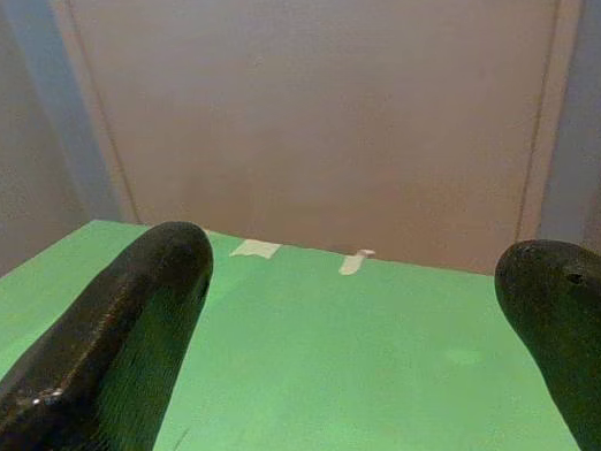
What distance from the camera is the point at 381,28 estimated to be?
2.591 ft

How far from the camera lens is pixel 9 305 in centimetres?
43.7

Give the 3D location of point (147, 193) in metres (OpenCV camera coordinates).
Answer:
(-0.332, -0.069, 1.033)

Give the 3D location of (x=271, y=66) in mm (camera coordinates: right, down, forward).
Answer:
(-54, -292, 854)

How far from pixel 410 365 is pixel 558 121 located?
67.9 cm

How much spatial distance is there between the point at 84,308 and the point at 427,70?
0.835 m

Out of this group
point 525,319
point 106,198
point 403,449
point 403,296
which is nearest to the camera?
point 525,319

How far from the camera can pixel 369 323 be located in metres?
0.378

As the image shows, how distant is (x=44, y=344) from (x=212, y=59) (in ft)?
2.878

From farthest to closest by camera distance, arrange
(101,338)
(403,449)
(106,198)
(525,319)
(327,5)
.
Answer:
1. (106,198)
2. (327,5)
3. (403,449)
4. (525,319)
5. (101,338)

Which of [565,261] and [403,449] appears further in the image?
[403,449]

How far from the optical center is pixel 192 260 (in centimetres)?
9.0

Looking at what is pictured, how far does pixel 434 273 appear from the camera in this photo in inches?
16.84

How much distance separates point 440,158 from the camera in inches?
34.69

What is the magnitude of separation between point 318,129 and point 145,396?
84.7 cm

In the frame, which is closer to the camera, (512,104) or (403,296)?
(403,296)

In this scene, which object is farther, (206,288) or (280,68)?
(280,68)

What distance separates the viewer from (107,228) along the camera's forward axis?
0.556m

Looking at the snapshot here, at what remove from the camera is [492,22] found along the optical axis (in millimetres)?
755

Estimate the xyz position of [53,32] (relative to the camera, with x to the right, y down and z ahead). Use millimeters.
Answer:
(-469, -367, 898)

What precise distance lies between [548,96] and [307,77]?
16.79 inches

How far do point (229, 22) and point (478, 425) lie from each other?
2.512 ft

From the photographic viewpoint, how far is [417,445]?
0.924 feet
